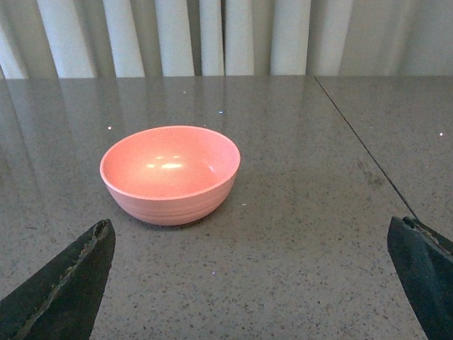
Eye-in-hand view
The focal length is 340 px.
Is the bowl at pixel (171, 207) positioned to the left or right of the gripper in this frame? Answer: Left
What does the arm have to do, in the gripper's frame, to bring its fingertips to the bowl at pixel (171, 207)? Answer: 4.4 centimeters to the left, 11.3 centimeters down, 14.6 centimeters forward
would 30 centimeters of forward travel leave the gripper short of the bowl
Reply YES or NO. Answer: NO
